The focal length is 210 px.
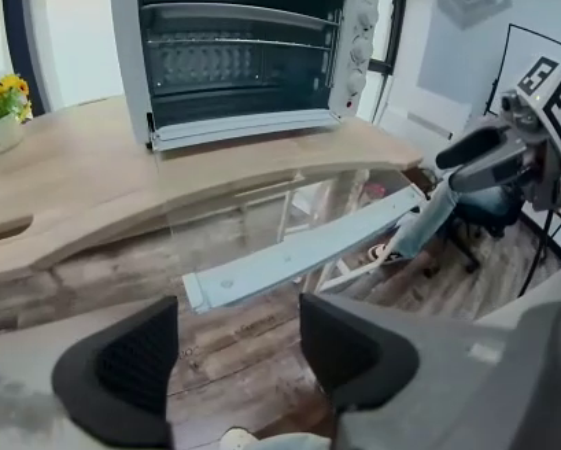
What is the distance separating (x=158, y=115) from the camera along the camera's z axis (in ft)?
0.703

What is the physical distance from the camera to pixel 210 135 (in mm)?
244

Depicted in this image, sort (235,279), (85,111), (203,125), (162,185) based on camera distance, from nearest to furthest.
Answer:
(235,279), (162,185), (203,125), (85,111)

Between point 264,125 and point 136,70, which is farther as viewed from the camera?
point 264,125

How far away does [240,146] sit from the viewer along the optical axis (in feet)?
0.912

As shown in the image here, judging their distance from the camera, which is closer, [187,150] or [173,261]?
[187,150]

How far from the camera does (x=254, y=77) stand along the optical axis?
266 millimetres

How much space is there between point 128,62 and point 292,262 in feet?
0.885

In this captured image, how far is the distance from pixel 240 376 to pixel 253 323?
0.208 meters

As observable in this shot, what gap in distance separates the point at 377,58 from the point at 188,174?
80.68 inches

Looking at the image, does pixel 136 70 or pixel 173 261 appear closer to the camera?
pixel 136 70

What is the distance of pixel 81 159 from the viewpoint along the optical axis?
0.206m

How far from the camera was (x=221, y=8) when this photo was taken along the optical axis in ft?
0.525

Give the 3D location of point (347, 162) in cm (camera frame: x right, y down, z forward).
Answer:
(9.8, -8.6, 28.8)

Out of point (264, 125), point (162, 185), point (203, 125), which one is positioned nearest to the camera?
point (162, 185)

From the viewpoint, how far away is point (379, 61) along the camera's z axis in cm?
140.4

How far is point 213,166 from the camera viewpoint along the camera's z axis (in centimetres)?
23.3

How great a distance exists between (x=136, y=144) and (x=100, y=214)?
6.38 inches

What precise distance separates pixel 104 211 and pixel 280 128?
260mm

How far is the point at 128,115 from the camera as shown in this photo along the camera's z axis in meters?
0.348

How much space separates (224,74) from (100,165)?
22.0cm

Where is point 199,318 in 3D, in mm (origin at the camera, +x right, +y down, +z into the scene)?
(-308, 387, 768)

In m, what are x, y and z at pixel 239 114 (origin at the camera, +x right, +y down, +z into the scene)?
(-0.060, -0.173, 0.289)
